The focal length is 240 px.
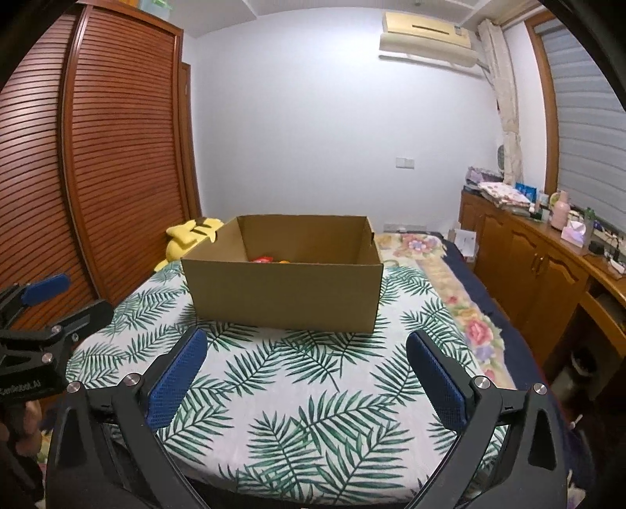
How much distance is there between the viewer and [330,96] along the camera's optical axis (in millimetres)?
1673

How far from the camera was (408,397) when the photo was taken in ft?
0.795

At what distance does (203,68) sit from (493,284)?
3101 mm

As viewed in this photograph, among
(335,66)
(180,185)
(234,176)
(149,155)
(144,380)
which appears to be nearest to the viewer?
(144,380)

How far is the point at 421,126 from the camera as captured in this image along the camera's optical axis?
167.0 cm

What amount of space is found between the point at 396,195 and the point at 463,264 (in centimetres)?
107.6

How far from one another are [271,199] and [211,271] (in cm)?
191.5

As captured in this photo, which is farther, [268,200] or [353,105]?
[268,200]

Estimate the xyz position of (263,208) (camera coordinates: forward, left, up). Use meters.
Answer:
(2.209, 0.409, 0.482)

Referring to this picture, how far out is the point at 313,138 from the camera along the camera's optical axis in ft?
6.106

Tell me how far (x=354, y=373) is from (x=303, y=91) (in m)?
2.098

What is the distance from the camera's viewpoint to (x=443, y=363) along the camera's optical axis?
0.077 metres

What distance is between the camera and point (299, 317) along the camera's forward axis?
1.178 feet

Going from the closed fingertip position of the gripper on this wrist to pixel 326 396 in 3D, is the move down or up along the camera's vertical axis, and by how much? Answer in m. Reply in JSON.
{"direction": "down", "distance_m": 0.129}

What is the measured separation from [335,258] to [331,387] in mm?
327

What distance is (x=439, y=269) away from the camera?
1.050 meters

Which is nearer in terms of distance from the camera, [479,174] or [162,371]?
[162,371]

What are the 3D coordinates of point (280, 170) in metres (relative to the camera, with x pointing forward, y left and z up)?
(2.027, 0.233, 0.790)

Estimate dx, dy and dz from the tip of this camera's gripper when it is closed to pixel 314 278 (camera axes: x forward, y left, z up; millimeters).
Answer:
(192, -9, 11)

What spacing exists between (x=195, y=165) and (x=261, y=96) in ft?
3.048

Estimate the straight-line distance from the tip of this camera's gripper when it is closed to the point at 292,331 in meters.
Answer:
0.254

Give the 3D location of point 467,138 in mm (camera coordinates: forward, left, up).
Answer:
(1620, -1450, 1102)

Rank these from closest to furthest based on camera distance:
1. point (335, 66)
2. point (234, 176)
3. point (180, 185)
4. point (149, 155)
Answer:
1. point (149, 155)
2. point (180, 185)
3. point (335, 66)
4. point (234, 176)

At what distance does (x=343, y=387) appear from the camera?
0.271 m

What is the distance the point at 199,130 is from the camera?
1915 millimetres

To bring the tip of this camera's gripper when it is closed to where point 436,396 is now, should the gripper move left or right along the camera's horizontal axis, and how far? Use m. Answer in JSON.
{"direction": "right", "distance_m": 0.051}
